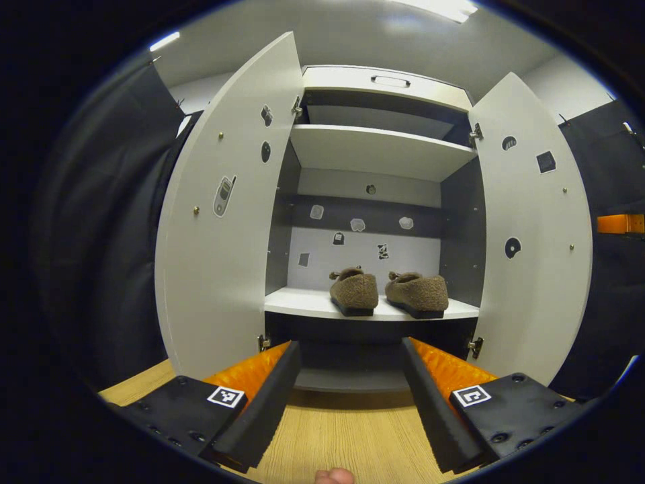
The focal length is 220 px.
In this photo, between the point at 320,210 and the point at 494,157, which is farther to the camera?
the point at 320,210

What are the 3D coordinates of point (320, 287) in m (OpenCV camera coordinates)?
(-0.007, 0.162, 0.665)

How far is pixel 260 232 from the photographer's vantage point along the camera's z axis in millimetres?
378

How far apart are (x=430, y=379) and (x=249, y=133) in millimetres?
363

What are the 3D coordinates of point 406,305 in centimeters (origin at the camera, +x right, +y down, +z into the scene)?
(15.9, 13.9, 37.2)

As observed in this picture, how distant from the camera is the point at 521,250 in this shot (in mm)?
258

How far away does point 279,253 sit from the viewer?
56.1 cm

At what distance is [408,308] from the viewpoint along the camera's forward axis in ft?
1.21

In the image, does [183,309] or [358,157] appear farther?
[358,157]

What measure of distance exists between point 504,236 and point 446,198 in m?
0.32

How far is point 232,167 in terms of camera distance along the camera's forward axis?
250 mm

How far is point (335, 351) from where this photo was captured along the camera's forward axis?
0.53m

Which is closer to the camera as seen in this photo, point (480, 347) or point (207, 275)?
point (207, 275)

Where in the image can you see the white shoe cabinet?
(384,81)

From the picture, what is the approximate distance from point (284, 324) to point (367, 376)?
0.963 ft

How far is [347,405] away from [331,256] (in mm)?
497

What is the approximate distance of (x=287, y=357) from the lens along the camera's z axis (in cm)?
12.1

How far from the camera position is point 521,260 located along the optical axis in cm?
25.6
